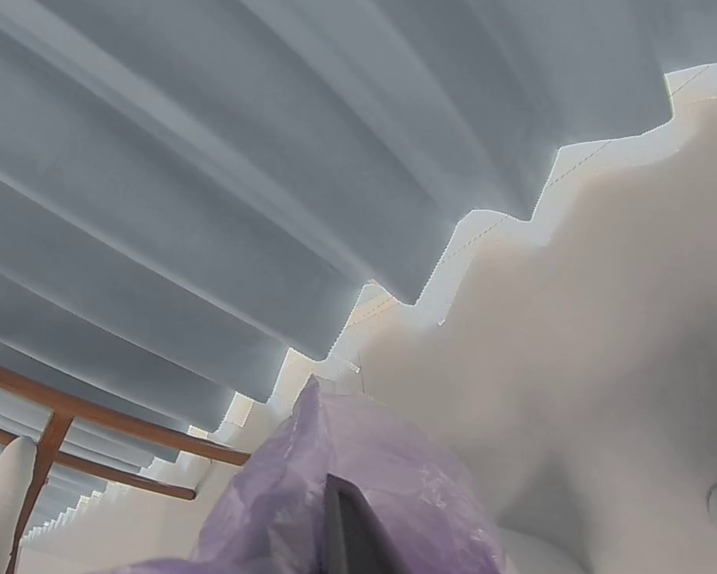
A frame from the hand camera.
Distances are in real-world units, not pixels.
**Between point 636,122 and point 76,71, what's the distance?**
70.1 cm

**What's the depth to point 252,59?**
40.5 cm

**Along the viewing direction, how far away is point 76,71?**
38.8 cm

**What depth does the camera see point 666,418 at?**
32.7 cm

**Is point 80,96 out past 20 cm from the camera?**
Yes

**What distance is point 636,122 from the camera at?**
43.5 cm

